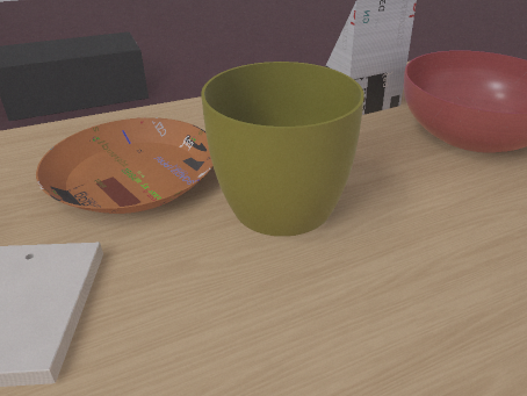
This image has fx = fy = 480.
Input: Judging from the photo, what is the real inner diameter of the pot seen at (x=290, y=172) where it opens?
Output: 103 millimeters
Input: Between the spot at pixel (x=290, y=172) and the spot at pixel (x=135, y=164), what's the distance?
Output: 179 millimeters
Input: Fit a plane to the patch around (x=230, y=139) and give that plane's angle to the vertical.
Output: 1°
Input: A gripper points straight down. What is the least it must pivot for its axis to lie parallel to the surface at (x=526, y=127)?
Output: 7°
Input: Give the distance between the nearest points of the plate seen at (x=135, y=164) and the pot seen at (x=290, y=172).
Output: 15 millimeters
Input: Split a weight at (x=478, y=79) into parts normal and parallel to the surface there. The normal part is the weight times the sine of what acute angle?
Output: 26°
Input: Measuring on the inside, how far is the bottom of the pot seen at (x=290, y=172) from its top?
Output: 91 millimeters
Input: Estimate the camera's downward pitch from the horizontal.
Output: 36°
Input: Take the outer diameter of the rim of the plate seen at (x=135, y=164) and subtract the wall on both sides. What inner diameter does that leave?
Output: 136 millimeters
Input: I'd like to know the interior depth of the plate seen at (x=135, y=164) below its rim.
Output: 17 millimeters
